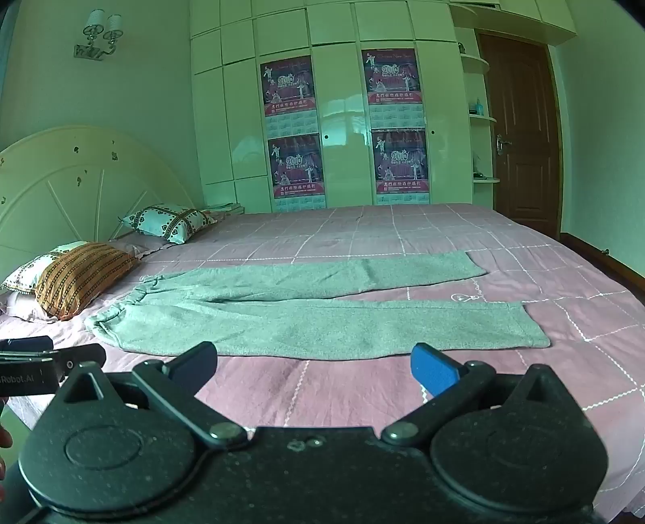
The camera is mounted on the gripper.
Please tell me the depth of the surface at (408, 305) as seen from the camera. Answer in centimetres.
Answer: 40 centimetres
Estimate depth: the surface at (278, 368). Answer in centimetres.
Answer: 30 centimetres
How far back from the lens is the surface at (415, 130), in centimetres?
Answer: 182 centimetres
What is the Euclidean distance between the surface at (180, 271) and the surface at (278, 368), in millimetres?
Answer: 712 millimetres
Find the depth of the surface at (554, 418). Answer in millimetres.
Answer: 51 millimetres
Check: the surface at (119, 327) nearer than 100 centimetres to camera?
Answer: yes
